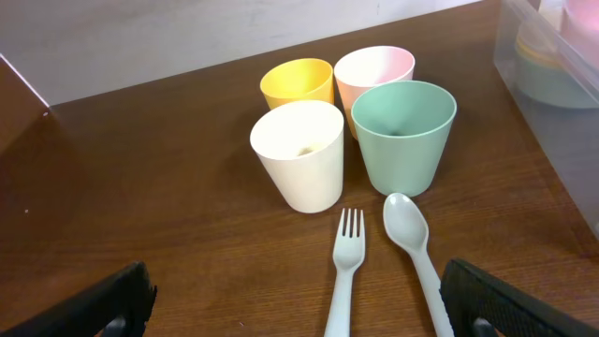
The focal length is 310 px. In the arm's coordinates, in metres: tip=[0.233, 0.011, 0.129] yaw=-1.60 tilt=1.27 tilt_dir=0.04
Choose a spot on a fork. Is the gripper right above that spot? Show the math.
Fork: pixel (350, 242)
Going straight down, the gripper lands: below the picture
Gap right in the picture: about 0.014 m
Gap up in the picture: about 0.095 m
Picture right, in the arm's axes = (cos(yaw), sin(yaw)) = (cos(-1.60), sin(-1.60)) = (-0.029, -1.000)
Picture up, in the arm's axes = (-sin(yaw), cos(yaw)) = (1.000, -0.029)
Move = gap right * picture right + gap up * picture up = 0.014 * (-0.029, -1.000) + 0.095 * (1.000, -0.029) = (0.095, -0.017) m
New position = tip + move = (0.233, 0.011) + (0.095, -0.017) = (0.328, -0.006) m
Length of the move = sqrt(0.095^2 + (-0.017)^2) = 0.097 m
Lined up (within 0.02 m)? 0.097 >= 0.02, so no
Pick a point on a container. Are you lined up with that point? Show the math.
Container: pixel (549, 75)
Going straight down, the gripper lands: below the picture
Gap right in the picture: about 0.212 m
Gap up in the picture: about 0.208 m
Picture right, in the arm's axes = (cos(yaw), sin(yaw)) = (cos(-1.60), sin(-1.60)) = (-0.029, -1.000)
Picture up, in the arm's axes = (-sin(yaw), cos(yaw)) = (1.000, -0.029)
Move = gap right * picture right + gap up * picture up = 0.212 * (-0.029, -1.000) + 0.208 * (1.000, -0.029) = (0.202, -0.218) m
New position = tip + move = (0.233, 0.011) + (0.202, -0.218) = (0.435, -0.207) m
Length of the move = sqrt(0.202^2 + (-0.218)^2) = 0.297 m
Lined up (within 0.02 m)? 0.297 >= 0.02, so no
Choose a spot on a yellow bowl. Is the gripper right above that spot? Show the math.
Yellow bowl: pixel (298, 80)
Going straight down, the gripper lands: below the picture
Gap right in the picture: about -0.019 m
Gap up in the picture: about 0.275 m
Picture right, in the arm's axes = (cos(yaw), sin(yaw)) = (cos(-1.60), sin(-1.60)) = (-0.029, -1.000)
Picture up, in the arm's axes = (-sin(yaw), cos(yaw)) = (1.000, -0.029)
Move = gap right * picture right + gap up * picture up = -0.019 * (-0.029, -1.000) + 0.275 * (1.000, -0.029) = (0.276, 0.011) m
New position = tip + move = (0.233, 0.011) + (0.276, 0.011) = (0.509, 0.022) m
Length of the move = sqrt(0.276^2 + 0.011^2) = 0.276 m
Lined up (within 0.02 m)? 0.276 >= 0.02, so no
